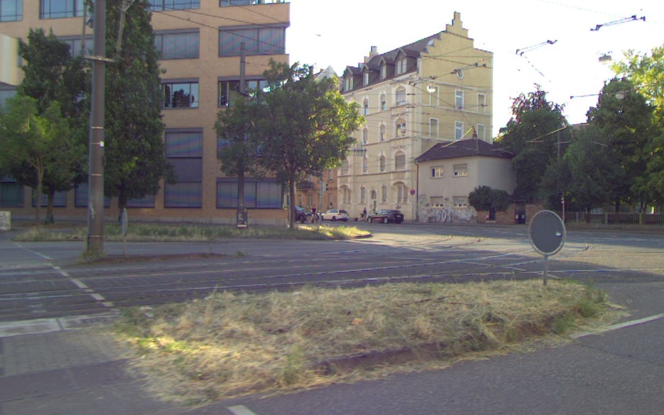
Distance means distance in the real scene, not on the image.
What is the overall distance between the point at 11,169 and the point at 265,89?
16.5m

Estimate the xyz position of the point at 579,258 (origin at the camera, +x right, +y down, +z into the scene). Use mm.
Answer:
(6236, 1244, 13973)

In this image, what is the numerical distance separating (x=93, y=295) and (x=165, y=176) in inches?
1124

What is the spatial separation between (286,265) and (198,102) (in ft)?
101

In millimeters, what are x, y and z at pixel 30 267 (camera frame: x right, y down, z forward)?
(-6479, 1240, 12135)

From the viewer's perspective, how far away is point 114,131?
104ft

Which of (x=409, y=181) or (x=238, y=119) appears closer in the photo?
(x=238, y=119)

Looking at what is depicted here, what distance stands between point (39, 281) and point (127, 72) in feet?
80.7

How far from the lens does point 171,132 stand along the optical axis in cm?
4114

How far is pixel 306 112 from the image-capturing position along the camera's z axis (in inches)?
1114

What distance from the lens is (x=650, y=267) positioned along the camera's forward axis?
12.2m

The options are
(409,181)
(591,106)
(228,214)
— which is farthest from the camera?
(409,181)

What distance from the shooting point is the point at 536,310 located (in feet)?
22.0

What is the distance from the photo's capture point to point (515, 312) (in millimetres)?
6578

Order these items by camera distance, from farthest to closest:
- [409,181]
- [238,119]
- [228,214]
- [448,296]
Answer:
[409,181], [228,214], [238,119], [448,296]

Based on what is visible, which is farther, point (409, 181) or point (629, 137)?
point (409, 181)

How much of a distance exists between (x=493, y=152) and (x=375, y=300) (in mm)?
50841

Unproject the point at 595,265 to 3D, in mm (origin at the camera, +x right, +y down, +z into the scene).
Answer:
(6043, 1266, 12698)

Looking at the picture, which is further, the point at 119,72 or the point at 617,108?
the point at 617,108

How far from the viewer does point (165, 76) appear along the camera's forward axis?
4124 centimetres

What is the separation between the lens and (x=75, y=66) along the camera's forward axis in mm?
35843

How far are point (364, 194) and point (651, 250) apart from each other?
52.9 metres

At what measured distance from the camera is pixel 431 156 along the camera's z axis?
5841 cm
